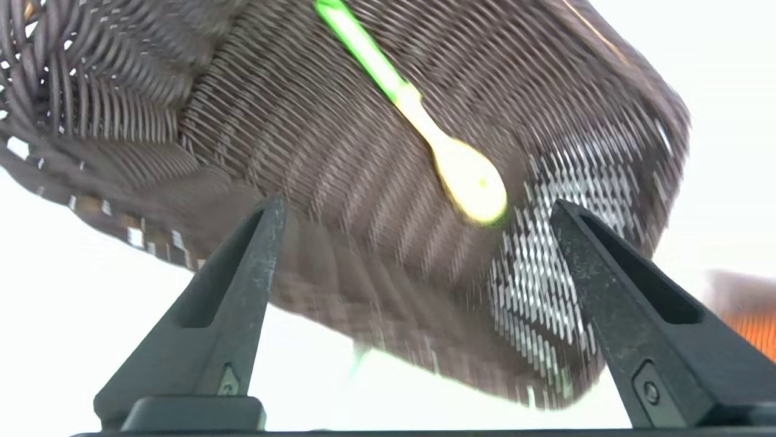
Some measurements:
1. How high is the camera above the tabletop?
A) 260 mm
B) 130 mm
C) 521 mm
A
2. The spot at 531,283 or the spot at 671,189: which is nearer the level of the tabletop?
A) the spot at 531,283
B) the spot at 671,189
A
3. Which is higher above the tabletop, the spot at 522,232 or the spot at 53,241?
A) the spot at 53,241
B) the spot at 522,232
B
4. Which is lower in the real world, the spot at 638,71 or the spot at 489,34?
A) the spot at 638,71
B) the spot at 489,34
B
